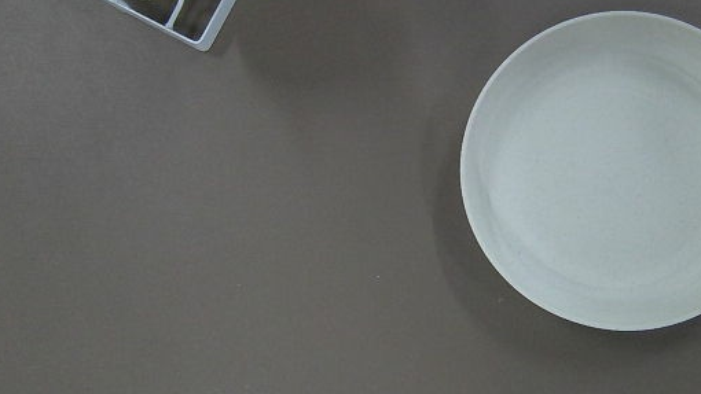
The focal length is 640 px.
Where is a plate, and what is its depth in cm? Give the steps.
Position in the image: (624, 168)
Opposite edges: (624, 11), (624, 330)
Size in the image = 330 - 11 = 319 px
Physical size ~ 20.0 cm
Distance = focal length * physical size / size in the image = 640 * 20.0 / 319 = 40.1 cm
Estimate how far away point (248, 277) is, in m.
0.428
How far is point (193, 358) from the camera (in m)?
0.427
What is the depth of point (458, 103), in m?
0.428
